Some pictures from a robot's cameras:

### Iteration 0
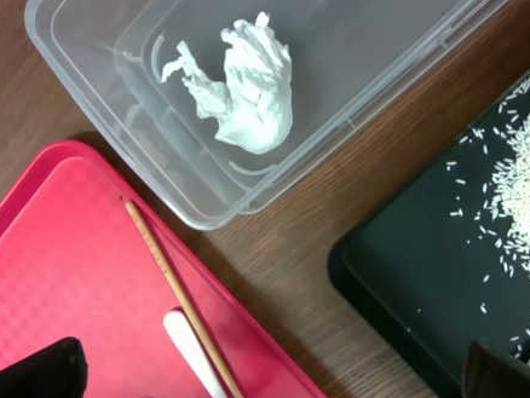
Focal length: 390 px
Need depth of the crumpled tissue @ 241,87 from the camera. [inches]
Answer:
The distance between the lens and the crumpled tissue @ 241,87 is 11.1 in.

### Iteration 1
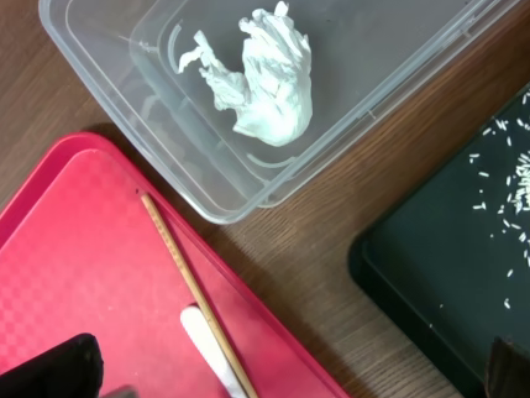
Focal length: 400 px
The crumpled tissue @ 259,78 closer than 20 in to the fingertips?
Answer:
Yes.
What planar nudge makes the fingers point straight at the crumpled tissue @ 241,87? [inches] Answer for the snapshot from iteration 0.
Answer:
The lateral and vertical move bringing the gripper in line with the crumpled tissue @ 241,87 is 1.0 in to the left and 1.4 in up.
